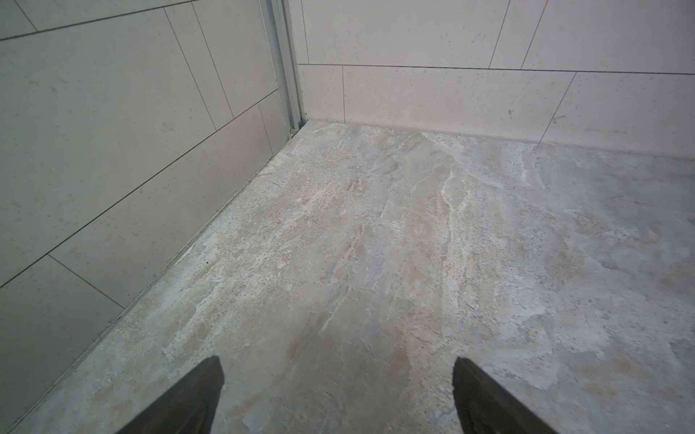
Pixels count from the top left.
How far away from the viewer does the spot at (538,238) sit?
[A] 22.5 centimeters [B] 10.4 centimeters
A
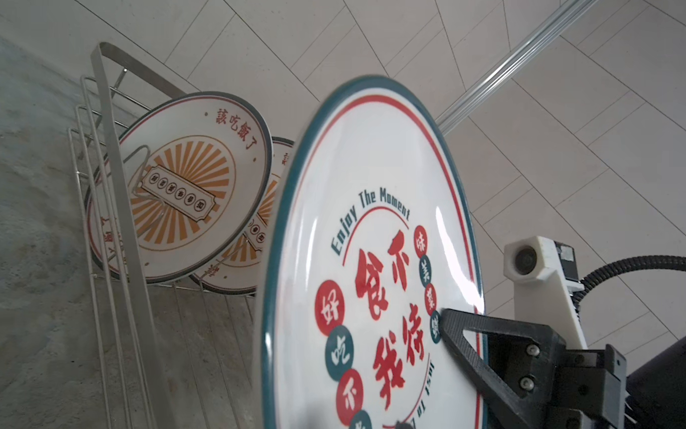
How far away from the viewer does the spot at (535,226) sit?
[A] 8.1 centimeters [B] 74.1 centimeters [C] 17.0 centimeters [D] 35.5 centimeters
B
